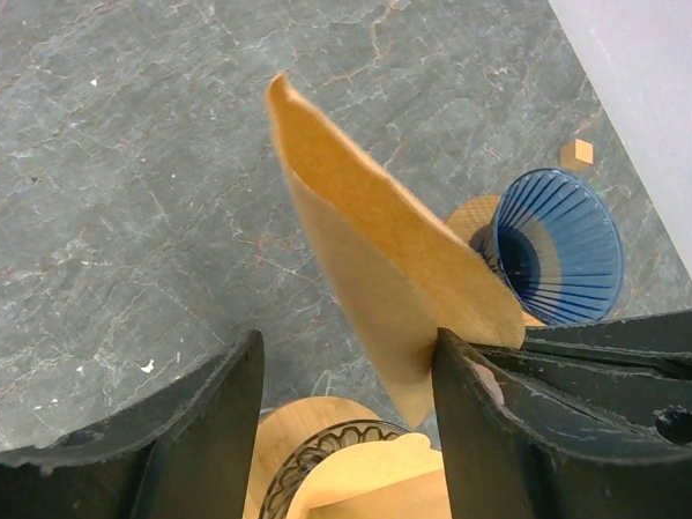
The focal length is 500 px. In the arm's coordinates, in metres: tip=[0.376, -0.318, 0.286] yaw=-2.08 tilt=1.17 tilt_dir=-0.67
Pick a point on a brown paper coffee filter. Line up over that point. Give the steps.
Brown paper coffee filter: at (414, 283)
Where the gripper would land: (345, 341)
Offset right in the image ≈ 0.008 m
Offset up in the image ≈ 0.012 m
Image right, in the arm's axes = (cos(yaw), sin(yaw)) = (cos(-2.08), sin(-2.08)) = (-0.487, -0.873)
Image up, in the arm's axes = (-sin(yaw), cos(yaw)) = (0.873, -0.487)
Move = offset right · image right + offset up · image up = 0.008 · (-0.487, -0.873) + 0.012 · (0.873, -0.487) = (0.007, -0.013) m
Target = tip + move = (0.376, -0.318) + (0.007, -0.013) = (0.383, -0.331) m
Length of the move = √(0.007² + (-0.013)²) = 0.015 m
Lined up already (within 0.02 m)? 0.015 < 0.02, so yes
